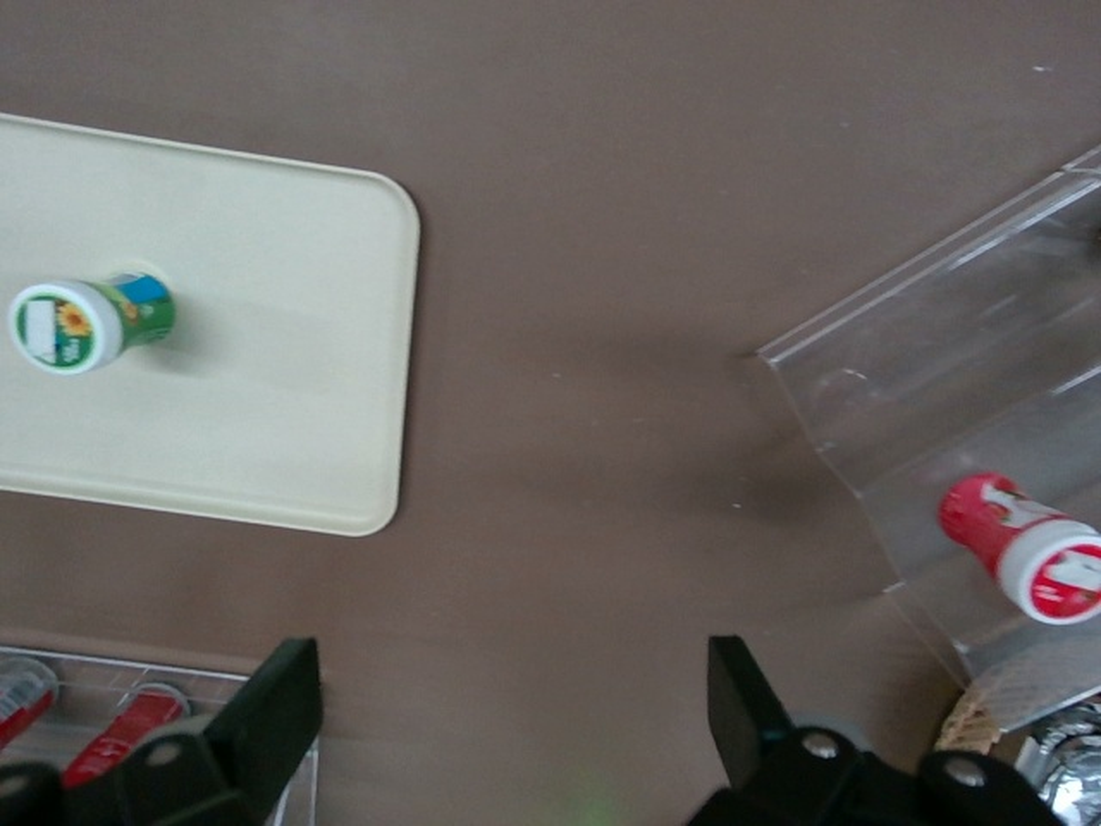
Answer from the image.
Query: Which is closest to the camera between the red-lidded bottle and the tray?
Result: The red-lidded bottle
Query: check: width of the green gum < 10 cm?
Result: Yes
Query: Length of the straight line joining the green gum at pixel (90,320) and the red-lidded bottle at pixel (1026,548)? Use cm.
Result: Roughly 53.1 cm
